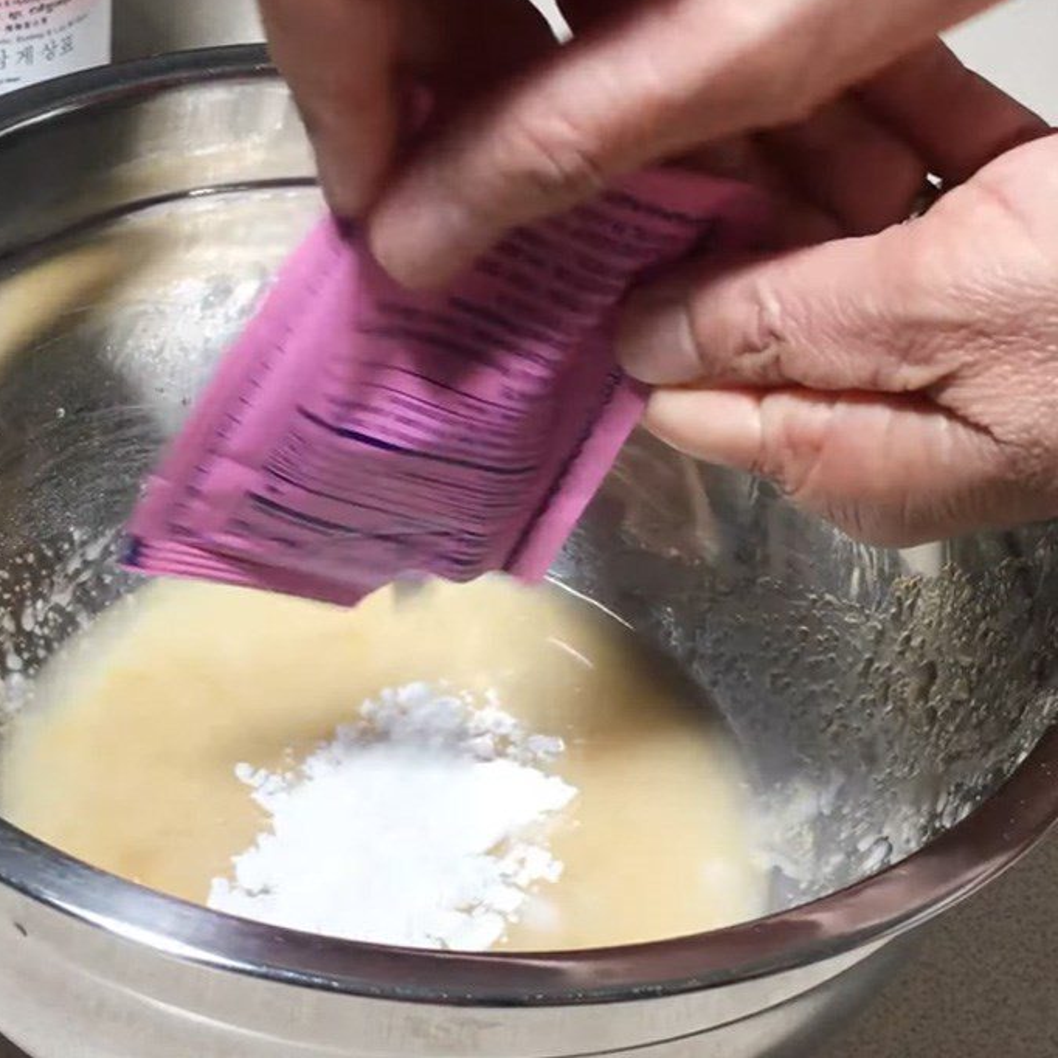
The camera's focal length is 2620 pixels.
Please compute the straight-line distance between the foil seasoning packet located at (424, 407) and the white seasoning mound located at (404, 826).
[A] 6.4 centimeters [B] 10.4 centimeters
[B]
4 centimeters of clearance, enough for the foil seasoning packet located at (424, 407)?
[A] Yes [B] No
[B]
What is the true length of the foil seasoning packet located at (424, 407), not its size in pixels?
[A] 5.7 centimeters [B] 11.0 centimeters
[B]
